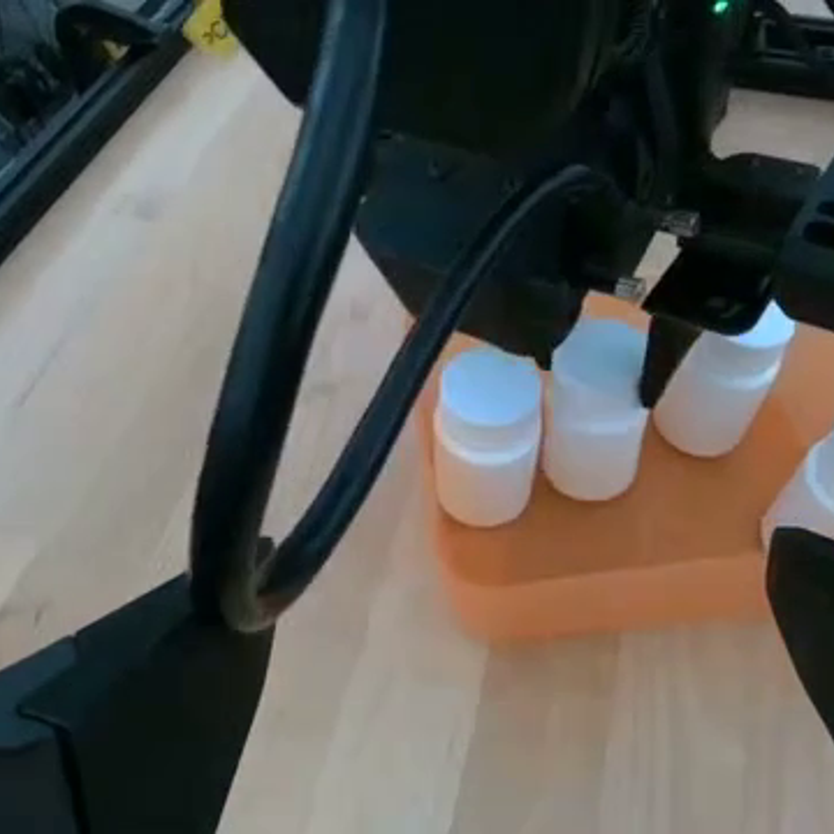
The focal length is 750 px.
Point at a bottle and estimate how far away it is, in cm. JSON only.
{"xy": [485, 418], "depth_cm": 25.3}
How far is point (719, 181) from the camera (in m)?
0.195
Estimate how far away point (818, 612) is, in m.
0.094
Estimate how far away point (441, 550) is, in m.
0.302
